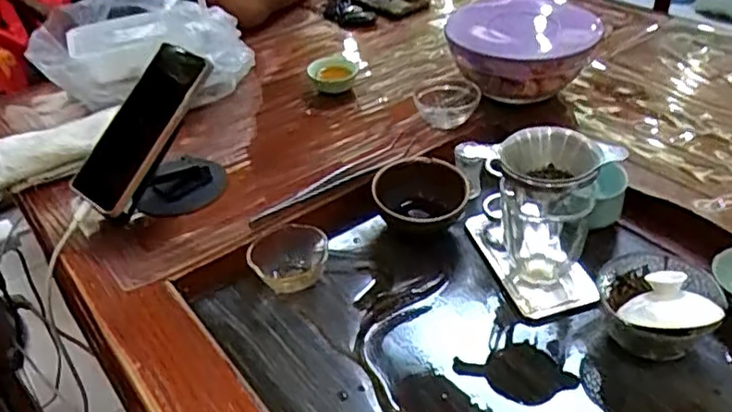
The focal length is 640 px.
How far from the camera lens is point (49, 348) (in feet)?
3.312

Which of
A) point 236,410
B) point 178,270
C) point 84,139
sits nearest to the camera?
point 236,410

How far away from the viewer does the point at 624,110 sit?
68.9 centimetres

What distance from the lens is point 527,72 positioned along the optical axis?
26.51 inches

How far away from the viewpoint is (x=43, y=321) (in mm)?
975

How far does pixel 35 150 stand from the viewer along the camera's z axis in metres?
0.647

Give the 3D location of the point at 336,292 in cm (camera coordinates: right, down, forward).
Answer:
(-2.5, 7.5, 55.2)

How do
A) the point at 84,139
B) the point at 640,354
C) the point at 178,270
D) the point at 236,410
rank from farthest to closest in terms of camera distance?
the point at 84,139 > the point at 178,270 > the point at 640,354 > the point at 236,410

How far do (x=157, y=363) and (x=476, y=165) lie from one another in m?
0.341

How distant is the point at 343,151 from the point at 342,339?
23.5 cm

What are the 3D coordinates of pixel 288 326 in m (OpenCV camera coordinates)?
(-0.064, 0.100, 0.525)

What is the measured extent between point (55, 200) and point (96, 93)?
13.4 centimetres

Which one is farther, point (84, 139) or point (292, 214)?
point (84, 139)

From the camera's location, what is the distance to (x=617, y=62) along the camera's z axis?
0.790 meters

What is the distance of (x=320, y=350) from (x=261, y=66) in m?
0.418

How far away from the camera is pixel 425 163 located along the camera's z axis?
2.043 feet

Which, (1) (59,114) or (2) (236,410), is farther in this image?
(1) (59,114)

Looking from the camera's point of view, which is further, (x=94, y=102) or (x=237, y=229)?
(x=94, y=102)

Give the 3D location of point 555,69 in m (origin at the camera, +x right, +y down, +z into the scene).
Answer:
(0.205, -0.147, 0.687)

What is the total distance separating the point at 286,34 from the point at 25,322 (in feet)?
1.943

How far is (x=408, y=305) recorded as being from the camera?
21.46 inches

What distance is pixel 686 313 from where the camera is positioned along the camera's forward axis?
439mm

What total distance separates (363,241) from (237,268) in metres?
0.124
